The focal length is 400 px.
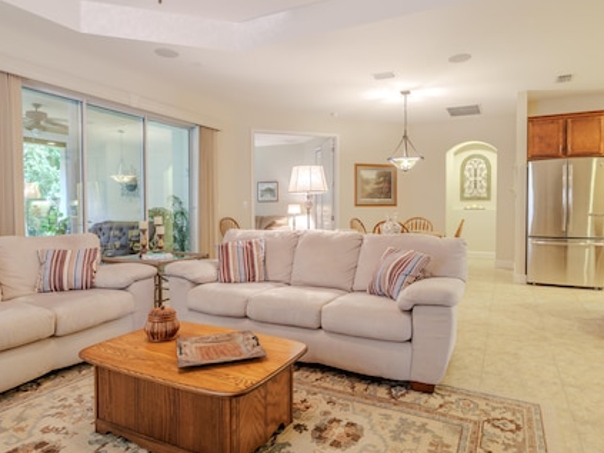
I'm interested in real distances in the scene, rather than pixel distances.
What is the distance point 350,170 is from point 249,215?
6.81ft

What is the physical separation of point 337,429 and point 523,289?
434cm

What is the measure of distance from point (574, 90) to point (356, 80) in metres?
3.06

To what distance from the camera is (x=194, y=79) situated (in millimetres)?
5043

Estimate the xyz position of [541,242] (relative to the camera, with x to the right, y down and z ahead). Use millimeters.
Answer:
(3306, 214, 5480)

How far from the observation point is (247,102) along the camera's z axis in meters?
6.17

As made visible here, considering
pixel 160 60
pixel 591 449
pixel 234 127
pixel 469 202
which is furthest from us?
pixel 469 202

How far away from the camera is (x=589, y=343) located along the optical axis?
317cm

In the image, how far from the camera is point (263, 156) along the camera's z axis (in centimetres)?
975

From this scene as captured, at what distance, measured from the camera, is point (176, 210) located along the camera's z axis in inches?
225

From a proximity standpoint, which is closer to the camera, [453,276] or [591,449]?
[591,449]

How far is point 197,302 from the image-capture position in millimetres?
3045

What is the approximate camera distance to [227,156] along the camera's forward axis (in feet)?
20.7

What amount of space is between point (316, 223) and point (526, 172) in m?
3.72

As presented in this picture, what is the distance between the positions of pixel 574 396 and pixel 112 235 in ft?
14.9

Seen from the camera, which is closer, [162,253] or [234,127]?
[162,253]

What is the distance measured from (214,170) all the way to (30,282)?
331 centimetres

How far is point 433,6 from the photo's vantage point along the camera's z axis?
3124mm

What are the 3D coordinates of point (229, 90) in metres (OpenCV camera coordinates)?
(-0.99, -1.86, 5.53)

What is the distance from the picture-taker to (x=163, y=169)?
18.0 ft

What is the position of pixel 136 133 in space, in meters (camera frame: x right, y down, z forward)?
(-2.06, -1.16, 5.06)

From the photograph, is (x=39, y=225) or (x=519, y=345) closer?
(x=519, y=345)

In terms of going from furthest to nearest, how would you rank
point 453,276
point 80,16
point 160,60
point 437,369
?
point 160,60, point 80,16, point 453,276, point 437,369
